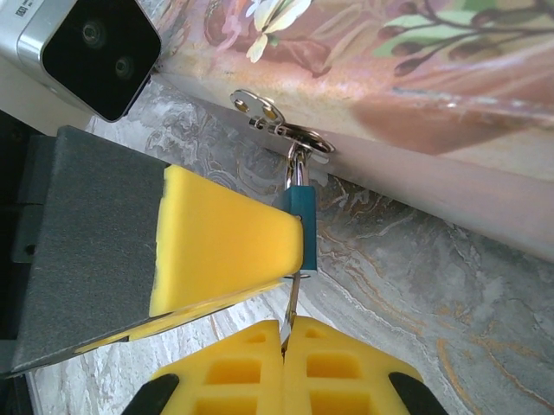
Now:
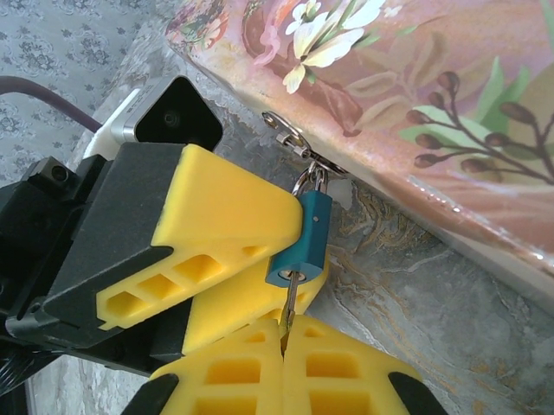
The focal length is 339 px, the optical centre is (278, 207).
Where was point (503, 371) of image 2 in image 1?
[460, 311]
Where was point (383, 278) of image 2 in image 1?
[358, 244]
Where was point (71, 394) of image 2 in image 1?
[74, 384]
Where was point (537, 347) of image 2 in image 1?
[487, 287]
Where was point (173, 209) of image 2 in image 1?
moved
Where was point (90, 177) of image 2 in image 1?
moved
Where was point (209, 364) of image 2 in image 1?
on the gripper
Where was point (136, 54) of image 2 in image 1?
hidden
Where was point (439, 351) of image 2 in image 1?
[407, 301]
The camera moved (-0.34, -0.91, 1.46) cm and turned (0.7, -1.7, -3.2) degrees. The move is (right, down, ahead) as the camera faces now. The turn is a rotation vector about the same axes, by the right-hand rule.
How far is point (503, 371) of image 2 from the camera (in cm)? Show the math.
Match in image 1: (460, 311)
Lens distortion: small
Without the rotation = (460, 311) rotated by (-0.7, 1.7, 3.2) degrees = (468, 328)
Parallax in y = 328 − 371 = -43 px
Pixels from centre = 328 − 207 = 121 px
Depth = (focal length × move down − pixels from centre × move ahead) / parallax = (339 × (-0.91) − 121 × 1.46) / (-43) = (-308.49 − 176.66) / (-43) = -485.15 / (-43) = 11.3 cm
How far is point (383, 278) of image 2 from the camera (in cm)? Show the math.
Match in image 1: (358, 244)
Lens distortion: small
Without the rotation = (358, 244) rotated by (-0.7, 1.7, 3.2) degrees = (366, 253)
Parallax in y = 253 − 278 = -25 px
Pixels from centre = 253 − 207 = 46 px
Depth = (focal length × move down − pixels from centre × move ahead) / parallax = (339 × (-0.91) − 46 × 1.46) / (-25) = (-308.49 − 67.16) / (-25) = -375.65 / (-25) = 15.0 cm
